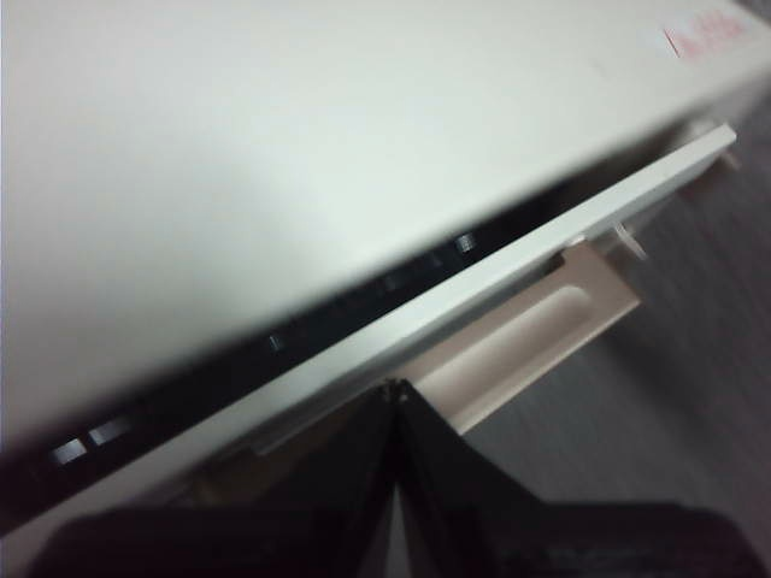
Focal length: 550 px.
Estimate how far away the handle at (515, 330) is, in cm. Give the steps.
Real size ≈ 2.0 cm
Edge pixels: (498, 307), (545, 371)
Size in pixels = √((545 - 498)² + (371 - 307)²) = 79 px
Distance from the camera = focal length · real size / size in pixels = 550 · 2.0 / 79 = 13.9 cm
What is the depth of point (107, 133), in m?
0.142
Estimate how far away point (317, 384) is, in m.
0.120
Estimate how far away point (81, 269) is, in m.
0.123
